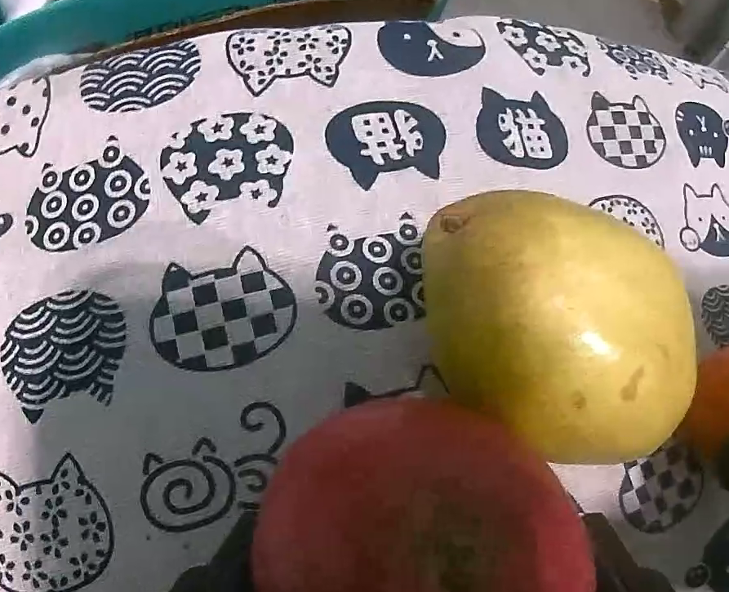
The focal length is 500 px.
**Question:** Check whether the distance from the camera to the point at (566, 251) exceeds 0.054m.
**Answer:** yes

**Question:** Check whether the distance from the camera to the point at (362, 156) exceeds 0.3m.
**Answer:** no

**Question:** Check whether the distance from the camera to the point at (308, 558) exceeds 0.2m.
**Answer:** no

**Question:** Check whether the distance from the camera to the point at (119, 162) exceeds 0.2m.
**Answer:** no

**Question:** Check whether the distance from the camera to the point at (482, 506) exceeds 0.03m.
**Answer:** yes

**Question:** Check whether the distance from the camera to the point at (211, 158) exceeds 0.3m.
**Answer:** no

